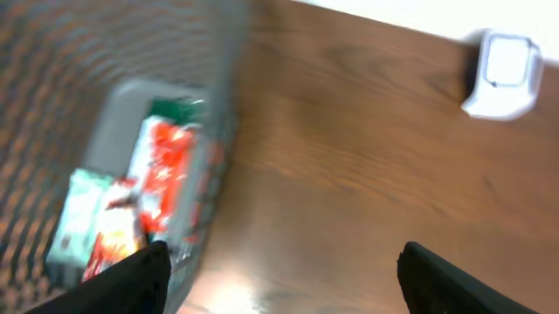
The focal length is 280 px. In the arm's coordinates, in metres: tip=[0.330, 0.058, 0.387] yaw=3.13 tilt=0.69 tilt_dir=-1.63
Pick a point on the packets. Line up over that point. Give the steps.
Packets: pixel (162, 174)
Spot straight below the gripper: (271, 231)
Gap right in the image ≈ -0.171 m
Gap up in the image ≈ 0.084 m
Image right, in the arm's axes = (cos(yaw), sin(yaw)) = (cos(3.13), sin(3.13)) = (-1.000, 0.012)
Image up, in the arm's axes = (-sin(yaw), cos(yaw)) = (-0.012, -1.000)
Move = gap right * image right + gap up * image up = -0.171 * (-1.000, 0.012) + 0.084 * (-0.012, -1.000) = (0.170, -0.086) m
Target = tip + move = (0.330, 0.058) + (0.170, -0.086) = (0.500, -0.028) m
Distance to move = sqrt(0.170^2 + (-0.086)^2) = 0.191 m
Lined up before moving (within 0.02 m)? 0.191 >= 0.02, so no
